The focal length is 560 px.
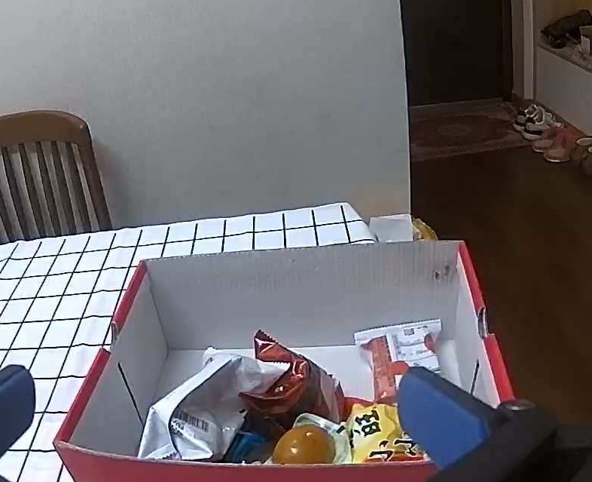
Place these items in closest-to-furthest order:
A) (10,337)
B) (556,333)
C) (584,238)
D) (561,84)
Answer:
(10,337) → (556,333) → (584,238) → (561,84)

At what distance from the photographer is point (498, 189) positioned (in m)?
2.265

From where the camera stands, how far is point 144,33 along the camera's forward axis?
1.221 metres

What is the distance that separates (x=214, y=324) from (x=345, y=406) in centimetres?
16.2

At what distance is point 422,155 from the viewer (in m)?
2.600

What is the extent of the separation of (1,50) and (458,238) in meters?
1.613

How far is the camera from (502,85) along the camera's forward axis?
9.819 ft

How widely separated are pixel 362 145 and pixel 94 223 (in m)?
0.711

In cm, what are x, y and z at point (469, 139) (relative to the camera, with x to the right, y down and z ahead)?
(87.1, -49.4, 267.2)

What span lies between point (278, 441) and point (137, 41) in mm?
1103

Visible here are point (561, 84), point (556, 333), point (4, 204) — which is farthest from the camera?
point (561, 84)

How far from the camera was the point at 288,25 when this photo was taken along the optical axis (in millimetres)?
1255

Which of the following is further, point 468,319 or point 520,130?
point 520,130

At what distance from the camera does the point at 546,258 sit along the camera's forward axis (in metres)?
1.828

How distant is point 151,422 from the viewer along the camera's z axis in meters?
0.343

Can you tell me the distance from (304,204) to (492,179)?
1.211 m

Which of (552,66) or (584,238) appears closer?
(584,238)

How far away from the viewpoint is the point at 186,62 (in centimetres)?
127.0

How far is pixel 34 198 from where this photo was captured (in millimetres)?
1360

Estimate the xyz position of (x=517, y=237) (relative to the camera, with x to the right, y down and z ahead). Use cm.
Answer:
(81.8, -1.4, 195.8)

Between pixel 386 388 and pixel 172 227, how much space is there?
40.6cm

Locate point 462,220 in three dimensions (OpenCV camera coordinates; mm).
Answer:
(643, -77, 2102)

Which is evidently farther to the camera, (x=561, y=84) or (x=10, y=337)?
(x=561, y=84)
